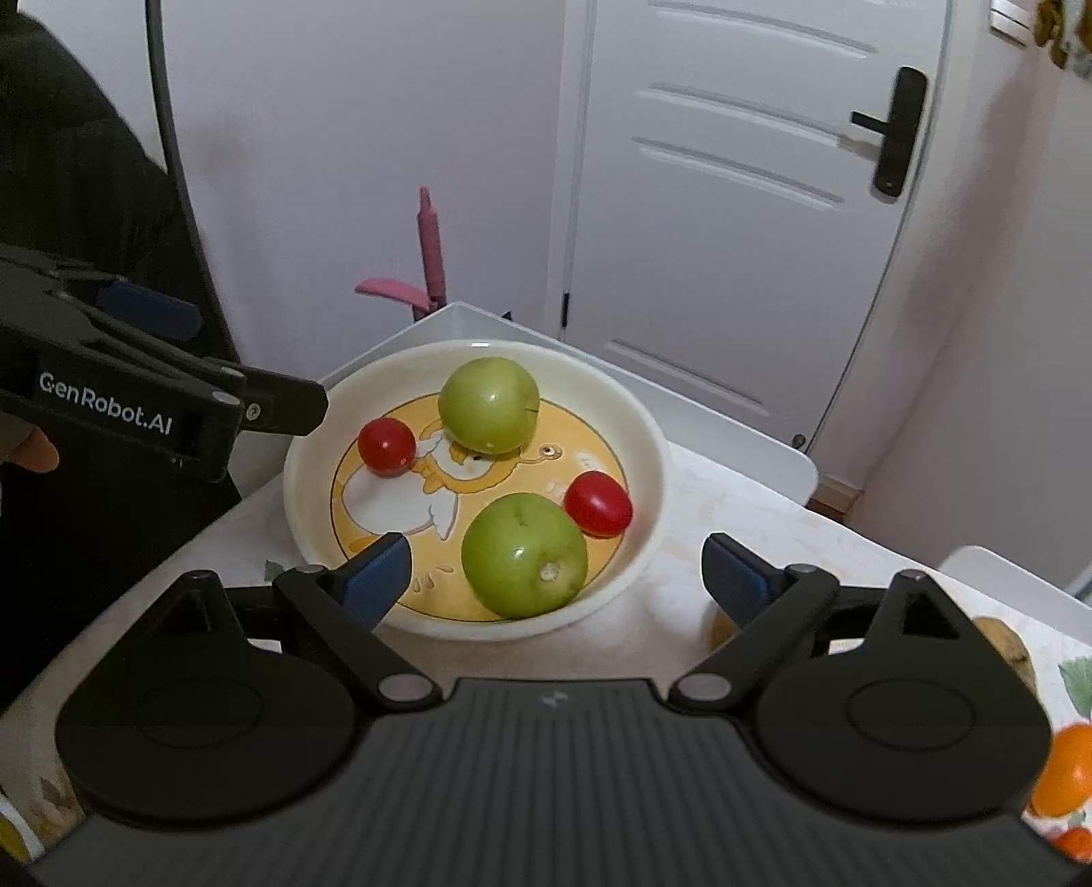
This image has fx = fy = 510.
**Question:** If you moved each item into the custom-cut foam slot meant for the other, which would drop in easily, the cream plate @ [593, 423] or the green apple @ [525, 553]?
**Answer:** the green apple

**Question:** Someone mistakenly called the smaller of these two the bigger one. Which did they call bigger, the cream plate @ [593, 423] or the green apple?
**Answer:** the green apple

